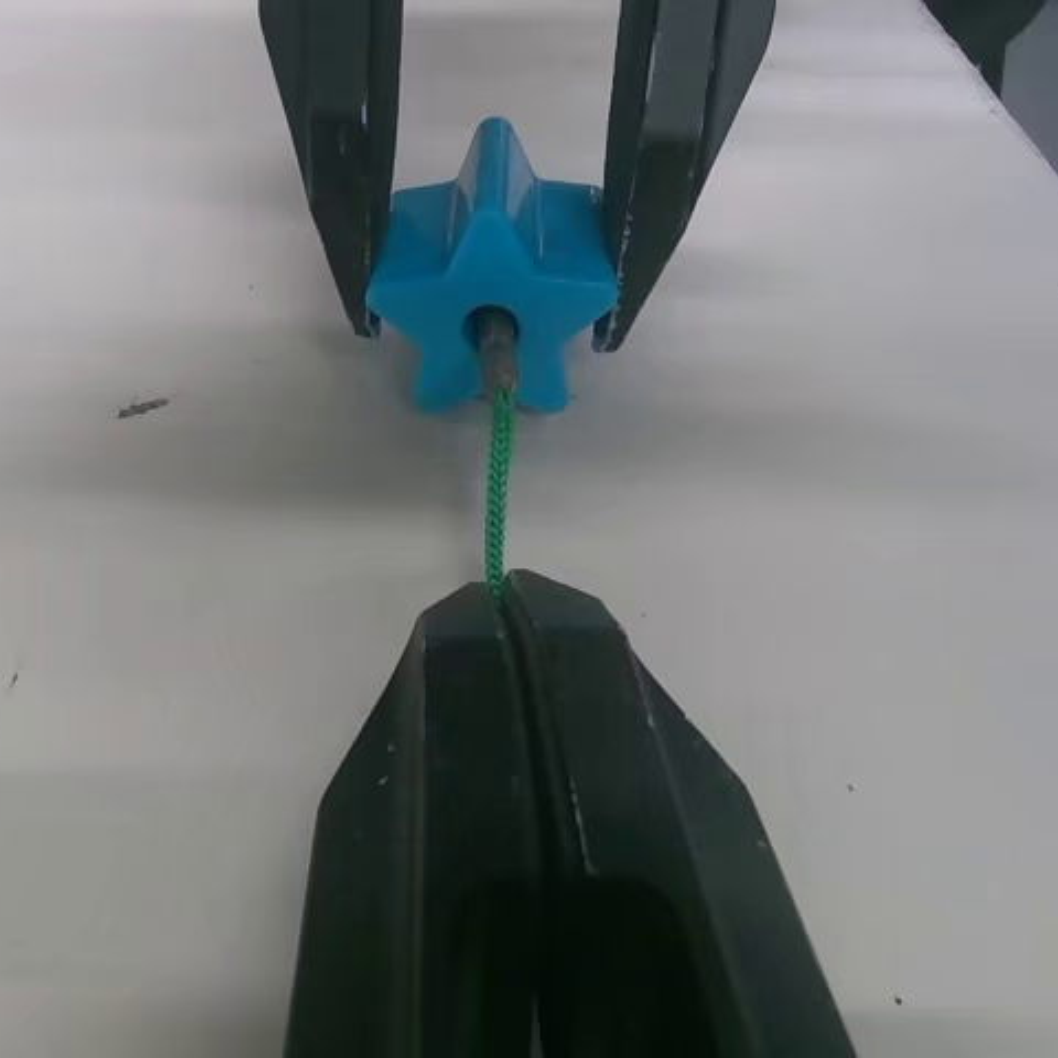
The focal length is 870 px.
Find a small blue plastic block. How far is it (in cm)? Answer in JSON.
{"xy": [508, 241], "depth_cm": 10.4}
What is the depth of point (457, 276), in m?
0.11
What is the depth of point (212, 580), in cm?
10.8
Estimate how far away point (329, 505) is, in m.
0.12
